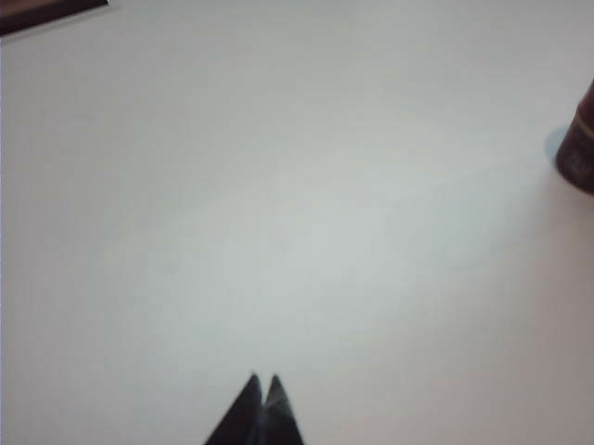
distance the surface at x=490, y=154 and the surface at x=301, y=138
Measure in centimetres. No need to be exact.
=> They're about 13 centimetres apart.
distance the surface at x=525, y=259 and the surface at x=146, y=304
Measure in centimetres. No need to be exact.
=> They're about 20 centimetres apart.
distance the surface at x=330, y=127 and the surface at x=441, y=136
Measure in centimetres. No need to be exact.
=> They're about 8 centimetres apart.
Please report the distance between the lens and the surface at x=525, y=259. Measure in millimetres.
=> Looks like 221 millimetres.
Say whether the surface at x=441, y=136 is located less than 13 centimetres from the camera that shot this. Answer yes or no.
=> No
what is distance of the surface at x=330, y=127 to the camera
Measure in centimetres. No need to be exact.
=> Roughly 30 centimetres.
